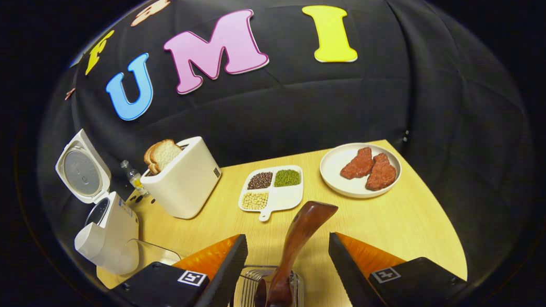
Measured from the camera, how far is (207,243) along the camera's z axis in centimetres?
29.9

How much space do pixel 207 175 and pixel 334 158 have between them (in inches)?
14.35

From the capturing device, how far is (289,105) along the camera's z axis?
1.810 feet

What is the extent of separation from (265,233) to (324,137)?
456 mm

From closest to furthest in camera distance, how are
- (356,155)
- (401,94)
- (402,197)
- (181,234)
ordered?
(402,197) → (181,234) → (356,155) → (401,94)

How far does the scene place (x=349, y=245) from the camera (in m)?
0.100

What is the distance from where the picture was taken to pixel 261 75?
496 mm

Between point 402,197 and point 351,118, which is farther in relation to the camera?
point 351,118

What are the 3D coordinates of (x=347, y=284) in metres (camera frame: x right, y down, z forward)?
(0.046, 0.095, 0.066)

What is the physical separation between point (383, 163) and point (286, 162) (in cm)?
27.6

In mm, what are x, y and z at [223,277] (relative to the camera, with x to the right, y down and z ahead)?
(-32, 82, 70)

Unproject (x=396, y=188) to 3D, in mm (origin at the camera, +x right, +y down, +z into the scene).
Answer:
(268, 81, 284)

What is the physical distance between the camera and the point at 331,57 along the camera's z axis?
0.454 metres

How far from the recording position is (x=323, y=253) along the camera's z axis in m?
0.221

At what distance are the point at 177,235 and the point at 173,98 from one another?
0.528 meters

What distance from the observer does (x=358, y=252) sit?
0.288ft

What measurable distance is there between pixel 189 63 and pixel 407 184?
0.764 m

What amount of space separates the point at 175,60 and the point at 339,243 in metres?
0.710

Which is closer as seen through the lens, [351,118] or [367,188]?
[367,188]

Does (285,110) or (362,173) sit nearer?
(362,173)

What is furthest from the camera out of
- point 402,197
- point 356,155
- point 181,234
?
point 356,155

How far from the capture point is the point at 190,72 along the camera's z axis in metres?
0.475

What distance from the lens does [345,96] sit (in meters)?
0.527
